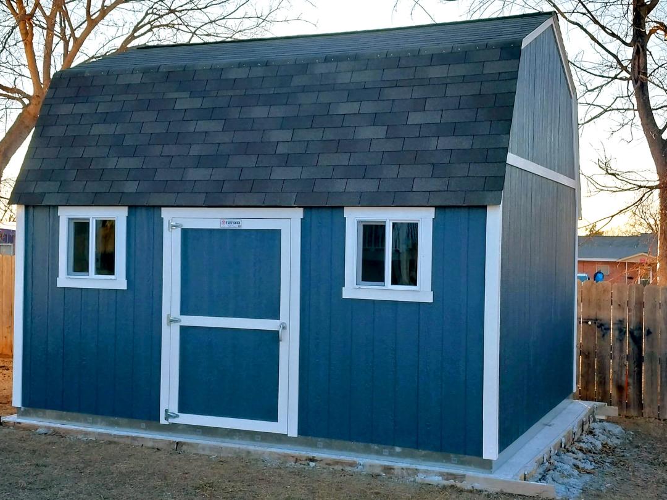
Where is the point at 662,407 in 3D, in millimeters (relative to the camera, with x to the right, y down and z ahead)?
(3968, 1895, 9466)

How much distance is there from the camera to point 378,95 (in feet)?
22.9

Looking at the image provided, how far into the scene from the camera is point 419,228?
21.0 ft

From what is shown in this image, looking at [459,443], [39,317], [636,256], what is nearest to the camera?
[459,443]

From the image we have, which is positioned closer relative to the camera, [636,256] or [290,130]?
[290,130]

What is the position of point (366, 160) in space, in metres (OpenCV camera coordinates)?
(0.28, -0.76, 6.68)

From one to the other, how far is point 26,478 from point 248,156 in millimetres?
3256

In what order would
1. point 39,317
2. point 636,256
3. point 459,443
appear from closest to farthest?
point 459,443, point 39,317, point 636,256

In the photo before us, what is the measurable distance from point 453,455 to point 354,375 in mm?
1041

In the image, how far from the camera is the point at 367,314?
21.6 feet

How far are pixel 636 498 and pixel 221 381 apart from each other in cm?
364

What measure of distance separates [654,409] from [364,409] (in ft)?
15.3

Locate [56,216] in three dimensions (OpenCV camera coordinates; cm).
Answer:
(-270, -32, 762)

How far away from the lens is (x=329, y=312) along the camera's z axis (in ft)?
22.0

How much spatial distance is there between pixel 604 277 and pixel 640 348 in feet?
132

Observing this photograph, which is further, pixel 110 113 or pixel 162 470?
pixel 110 113

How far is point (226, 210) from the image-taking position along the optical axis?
23.2 ft

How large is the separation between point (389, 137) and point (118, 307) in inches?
119

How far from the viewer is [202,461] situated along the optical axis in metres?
6.76

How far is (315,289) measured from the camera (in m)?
6.77

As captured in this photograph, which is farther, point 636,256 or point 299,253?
point 636,256

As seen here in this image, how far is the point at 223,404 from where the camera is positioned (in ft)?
23.3

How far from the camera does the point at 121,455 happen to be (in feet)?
22.5
